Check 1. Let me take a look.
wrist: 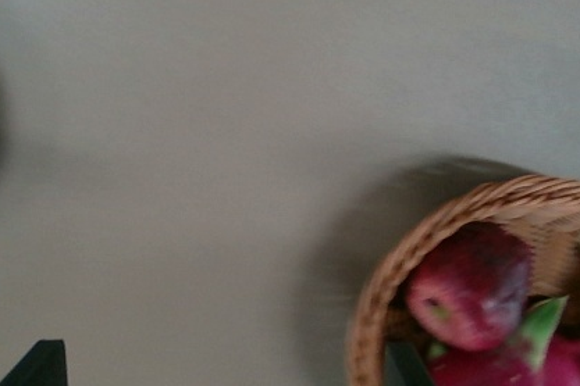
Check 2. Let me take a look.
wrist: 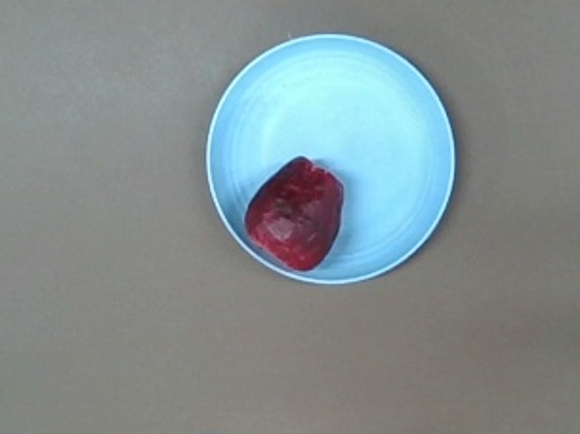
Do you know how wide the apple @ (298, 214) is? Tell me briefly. Width-wise, the apple @ (298, 214) comes in at 70 mm.
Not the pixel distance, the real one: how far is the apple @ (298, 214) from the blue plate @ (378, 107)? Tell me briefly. Measured in 3D, the distance from the apple @ (298, 214) to the blue plate @ (378, 107) is 118 mm.
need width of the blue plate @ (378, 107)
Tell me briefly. The blue plate @ (378, 107) has a width of 199 mm.
